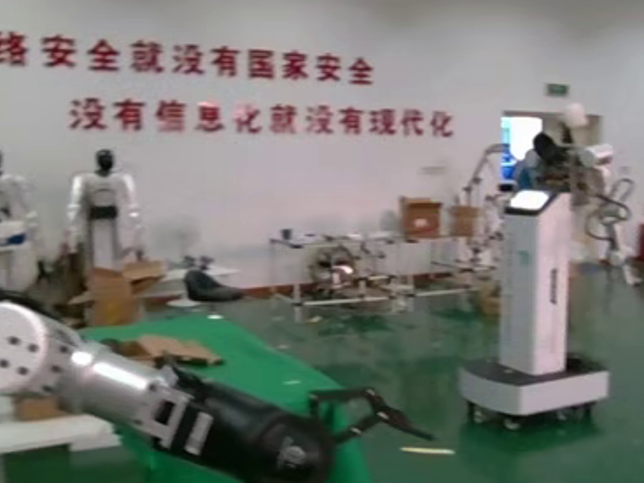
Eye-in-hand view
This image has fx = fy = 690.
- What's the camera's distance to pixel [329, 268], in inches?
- Its depth is about 235.2in.
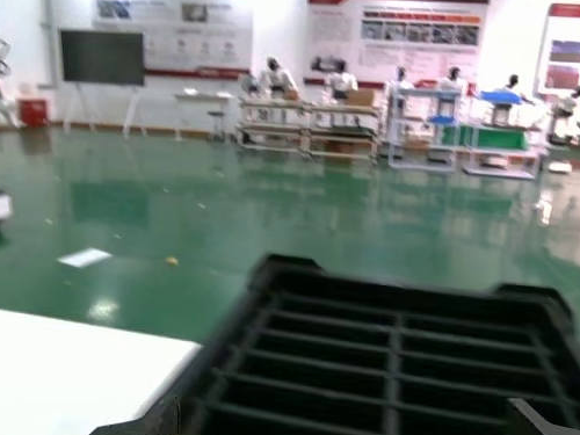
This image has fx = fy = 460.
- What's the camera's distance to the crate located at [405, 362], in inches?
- Its depth is about 16.8in.
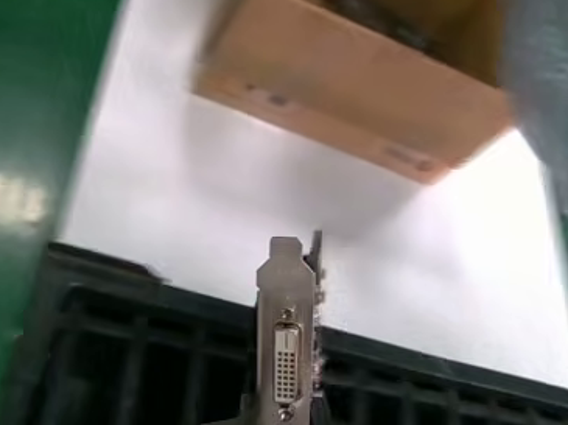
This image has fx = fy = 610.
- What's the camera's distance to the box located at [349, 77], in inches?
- Its depth is about 23.1in.
